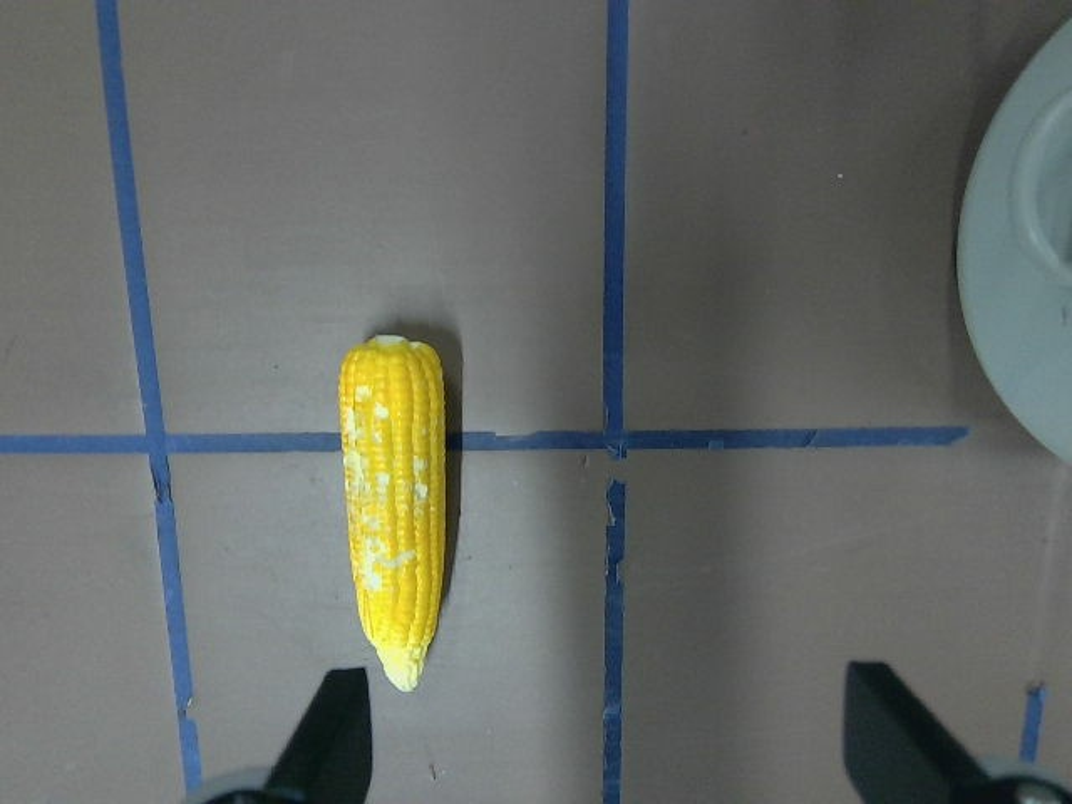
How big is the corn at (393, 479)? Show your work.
True size ~ 16.8 cm
Edges: (389, 335), (400, 688)
Apparent size = sqrt((400 - 389)**2 + (688 - 335)**2) = 353 px
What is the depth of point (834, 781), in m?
0.408
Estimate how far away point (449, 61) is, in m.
0.344
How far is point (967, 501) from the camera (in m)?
0.381
